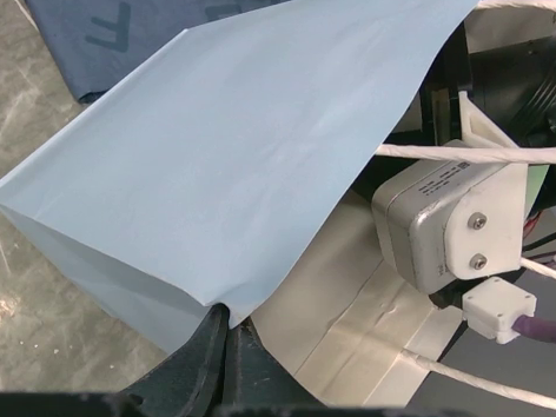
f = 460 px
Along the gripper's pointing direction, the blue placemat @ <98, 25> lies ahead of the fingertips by 34.6 centimeters.
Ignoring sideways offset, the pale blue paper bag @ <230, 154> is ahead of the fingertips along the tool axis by 6.7 centimeters.
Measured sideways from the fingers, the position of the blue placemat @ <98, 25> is 13.7 centimeters left.
